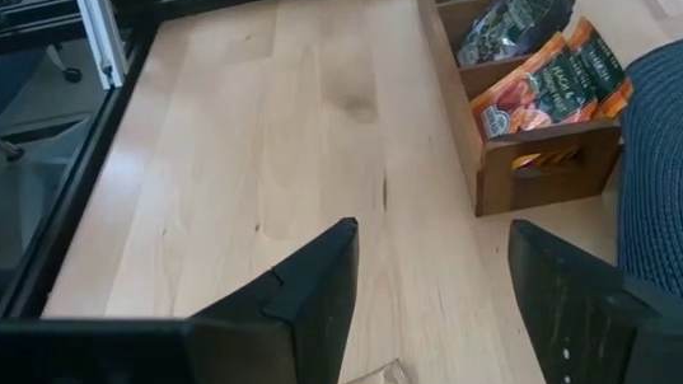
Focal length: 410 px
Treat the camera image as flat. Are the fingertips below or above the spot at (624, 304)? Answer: In the camera image, the fingertips are above the spot at (624, 304).
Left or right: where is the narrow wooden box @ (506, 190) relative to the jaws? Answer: For the narrow wooden box @ (506, 190), it's right.
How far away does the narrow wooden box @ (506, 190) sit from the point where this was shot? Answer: Close to 0.238 meters.
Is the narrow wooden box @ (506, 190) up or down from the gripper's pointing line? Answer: The gripper should go down.
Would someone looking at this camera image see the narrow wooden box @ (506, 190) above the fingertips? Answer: Yes.
